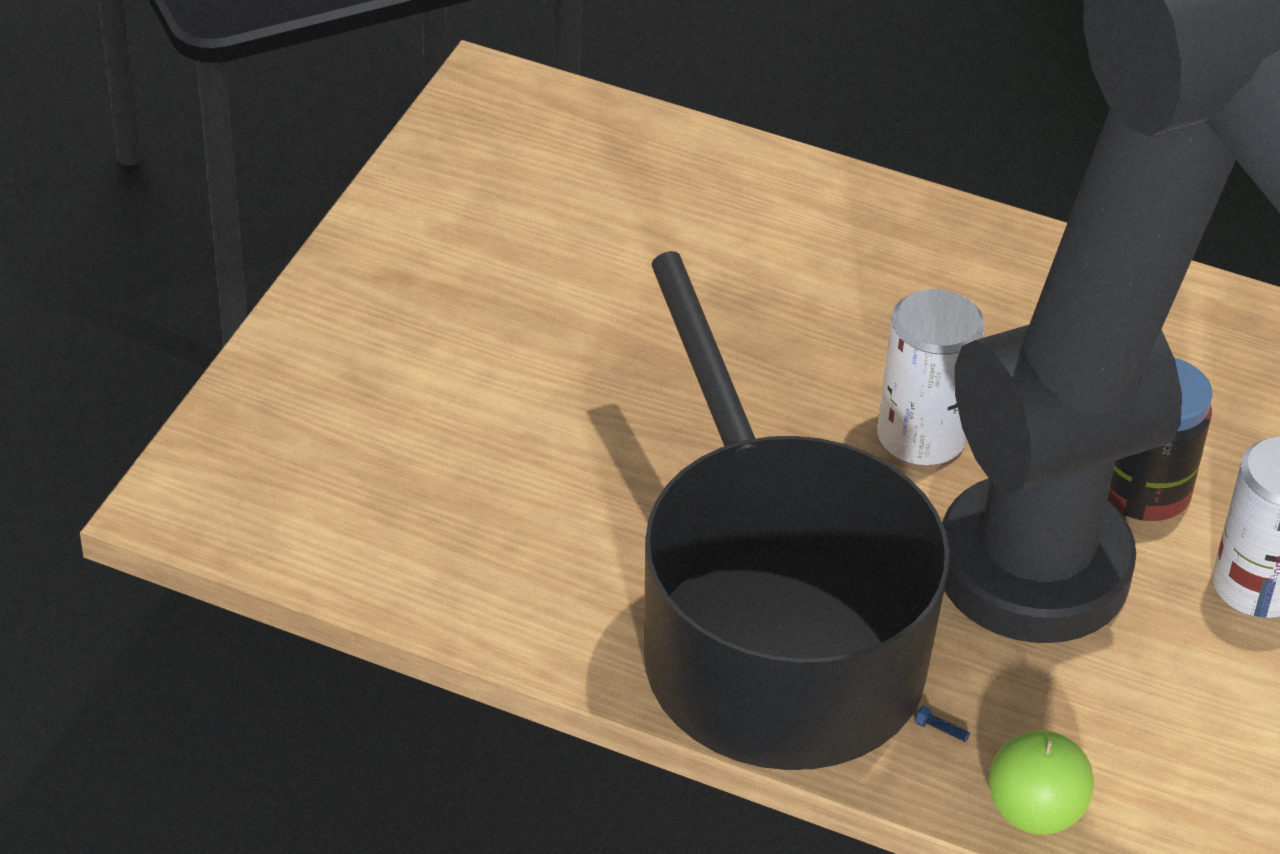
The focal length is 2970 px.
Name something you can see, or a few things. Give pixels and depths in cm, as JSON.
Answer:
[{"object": "pot", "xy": [785, 583], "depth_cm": 207.3}, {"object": "bolt", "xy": [940, 724], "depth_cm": 198.4}]

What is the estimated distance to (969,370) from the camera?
77.26 inches

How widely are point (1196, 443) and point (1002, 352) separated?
230mm

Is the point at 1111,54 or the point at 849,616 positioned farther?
the point at 849,616

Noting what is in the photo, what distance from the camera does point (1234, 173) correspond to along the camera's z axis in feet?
11.400

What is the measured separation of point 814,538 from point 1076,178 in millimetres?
1478

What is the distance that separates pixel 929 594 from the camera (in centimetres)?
200.5

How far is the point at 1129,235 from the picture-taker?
176.3 cm

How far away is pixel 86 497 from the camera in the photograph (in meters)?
3.057

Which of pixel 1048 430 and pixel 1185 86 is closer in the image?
pixel 1185 86

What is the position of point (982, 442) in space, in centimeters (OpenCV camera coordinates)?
(22.8, 1.0, 197.4)

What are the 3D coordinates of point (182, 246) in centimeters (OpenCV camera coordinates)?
(-51.3, -20.2, 332.7)

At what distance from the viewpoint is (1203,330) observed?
227.3 cm

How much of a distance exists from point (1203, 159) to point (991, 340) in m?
0.271

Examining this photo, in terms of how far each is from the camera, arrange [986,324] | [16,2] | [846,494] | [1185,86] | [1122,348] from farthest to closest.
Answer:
[16,2] → [986,324] → [846,494] → [1122,348] → [1185,86]

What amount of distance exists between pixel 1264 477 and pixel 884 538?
260mm

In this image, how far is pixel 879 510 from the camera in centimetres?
203.3

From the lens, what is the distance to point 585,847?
2.769 meters
